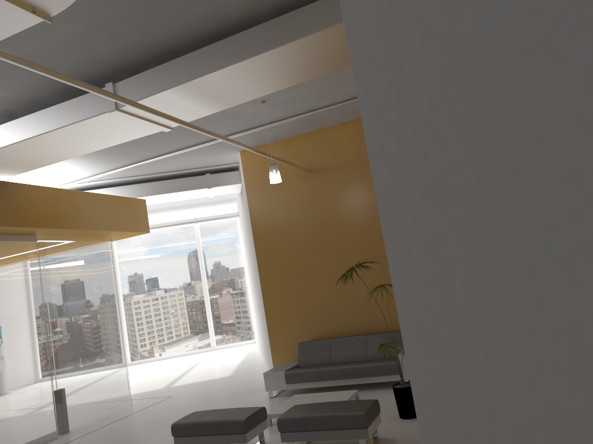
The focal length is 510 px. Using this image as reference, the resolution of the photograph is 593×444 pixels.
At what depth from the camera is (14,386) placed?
7.66 metres

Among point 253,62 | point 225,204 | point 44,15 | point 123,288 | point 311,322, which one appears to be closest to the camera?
point 44,15

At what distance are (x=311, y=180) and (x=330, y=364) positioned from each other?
129 inches

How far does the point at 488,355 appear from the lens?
3.87 ft

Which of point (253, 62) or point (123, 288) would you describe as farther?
point (123, 288)

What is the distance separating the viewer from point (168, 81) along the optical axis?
542 centimetres

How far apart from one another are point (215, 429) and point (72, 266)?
15.5 ft

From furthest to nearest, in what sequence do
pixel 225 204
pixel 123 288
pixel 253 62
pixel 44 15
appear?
pixel 123 288
pixel 225 204
pixel 253 62
pixel 44 15

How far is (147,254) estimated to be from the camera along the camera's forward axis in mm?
17434

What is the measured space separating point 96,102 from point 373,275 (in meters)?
5.29

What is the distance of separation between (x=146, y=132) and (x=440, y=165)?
5.89 metres

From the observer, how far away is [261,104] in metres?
7.66

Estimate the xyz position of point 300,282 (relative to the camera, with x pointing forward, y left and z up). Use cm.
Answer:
(945, -8, -111)

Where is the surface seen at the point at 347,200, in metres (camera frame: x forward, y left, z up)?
(9.17, -0.92, 0.38)

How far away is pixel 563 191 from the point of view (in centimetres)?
84

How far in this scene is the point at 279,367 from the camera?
878 centimetres

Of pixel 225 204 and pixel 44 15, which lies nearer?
pixel 44 15

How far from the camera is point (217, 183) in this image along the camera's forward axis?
11.1 m

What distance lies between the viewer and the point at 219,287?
17.6 m

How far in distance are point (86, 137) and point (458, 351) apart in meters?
6.10

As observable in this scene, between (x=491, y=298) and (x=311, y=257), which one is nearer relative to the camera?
(x=491, y=298)

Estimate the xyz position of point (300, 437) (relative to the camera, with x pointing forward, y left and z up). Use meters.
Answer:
(5.42, -0.05, -2.28)

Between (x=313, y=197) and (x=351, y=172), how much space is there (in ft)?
2.73
